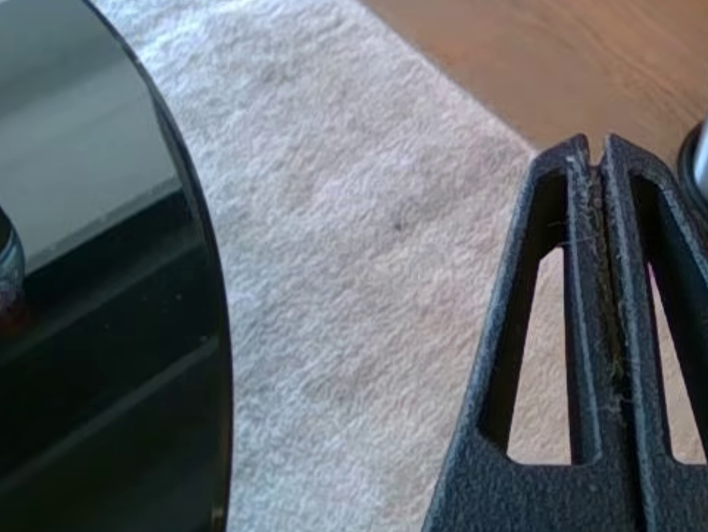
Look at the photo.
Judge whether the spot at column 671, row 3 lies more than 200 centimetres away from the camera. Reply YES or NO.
NO
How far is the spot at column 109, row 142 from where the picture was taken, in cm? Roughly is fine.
48 centimetres
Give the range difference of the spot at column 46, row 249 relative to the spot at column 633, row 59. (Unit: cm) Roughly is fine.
-68 centimetres
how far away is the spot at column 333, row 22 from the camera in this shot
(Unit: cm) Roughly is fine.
118 centimetres
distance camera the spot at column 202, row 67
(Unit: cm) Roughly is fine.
114 centimetres
